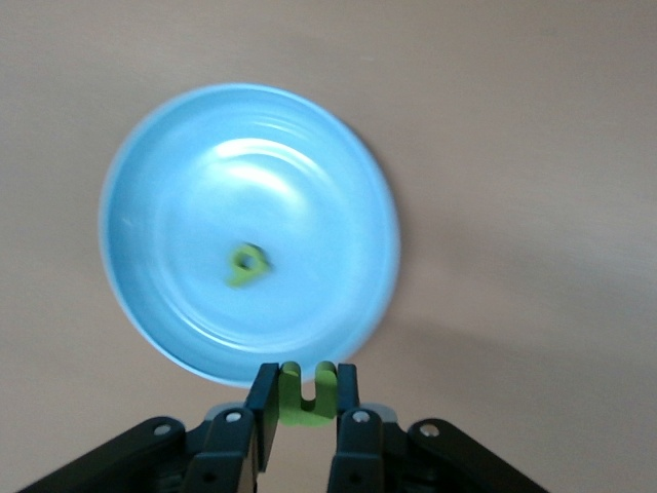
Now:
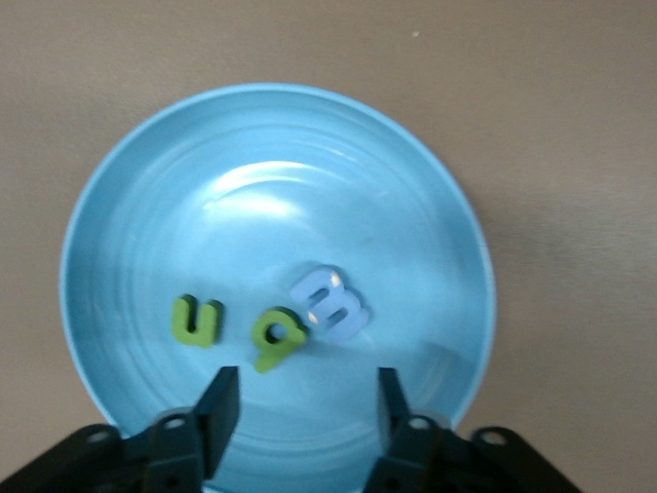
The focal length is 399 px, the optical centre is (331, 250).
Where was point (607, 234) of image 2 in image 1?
[497, 219]
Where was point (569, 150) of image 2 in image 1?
[475, 154]
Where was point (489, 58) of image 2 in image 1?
[423, 80]
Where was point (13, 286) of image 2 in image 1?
[66, 210]
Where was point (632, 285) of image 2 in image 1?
[512, 259]
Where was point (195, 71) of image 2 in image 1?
[212, 67]
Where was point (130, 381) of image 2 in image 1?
[143, 287]
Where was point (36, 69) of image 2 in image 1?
[99, 54]
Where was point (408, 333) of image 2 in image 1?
[344, 274]
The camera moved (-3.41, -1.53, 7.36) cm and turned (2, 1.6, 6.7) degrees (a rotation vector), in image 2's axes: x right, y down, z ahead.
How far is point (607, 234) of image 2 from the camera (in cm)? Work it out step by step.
Match in image 1: (497, 219)
Lens distortion: small
Corrected for the turn = (497, 219) rotated by (-2, -1.6, -6.7) degrees = (480, 215)
Disparity in x = 480 - 607 = -127 px
Pixels from centre = 480 - 331 = 149 px
Depth = (focal length × move right - pixels from centre × move ahead) / disparity = (399 × (-3.41) - 149 × 7.36) / (-127) = (-1360.59 - 1096.64) / (-127) = -2457.23 / (-127) = 19.3 cm
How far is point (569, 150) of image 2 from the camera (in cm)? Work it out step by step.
Match in image 1: (475, 154)
Lens distortion: small
Corrected for the turn = (475, 154) rotated by (-2, -1.6, -6.7) degrees = (450, 154)
Disparity in x = 450 - 569 = -119 px
Pixels from centre = 450 - 331 = 119 px
Depth = (focal length × move right - pixels from centre × move ahead) / disparity = (399 × (-3.41) - 119 × 7.36) / (-119) = (-1360.59 - 875.84) / (-119) = -2236.43 / (-119) = 18.8 cm
